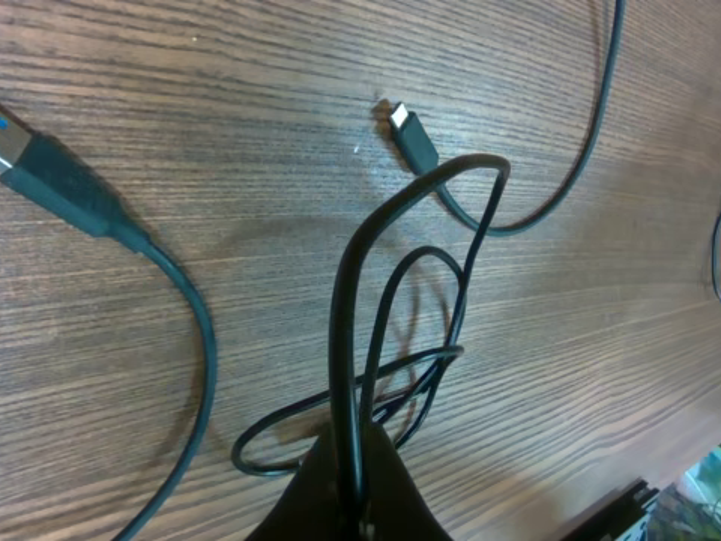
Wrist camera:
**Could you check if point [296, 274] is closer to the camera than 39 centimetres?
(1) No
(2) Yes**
2

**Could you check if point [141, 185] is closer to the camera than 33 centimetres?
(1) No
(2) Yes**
2

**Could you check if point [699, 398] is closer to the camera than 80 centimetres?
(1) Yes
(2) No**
1

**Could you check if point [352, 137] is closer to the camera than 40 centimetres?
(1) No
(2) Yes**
2

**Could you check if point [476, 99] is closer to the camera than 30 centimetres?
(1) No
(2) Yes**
2

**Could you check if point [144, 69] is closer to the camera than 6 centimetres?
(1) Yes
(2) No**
2

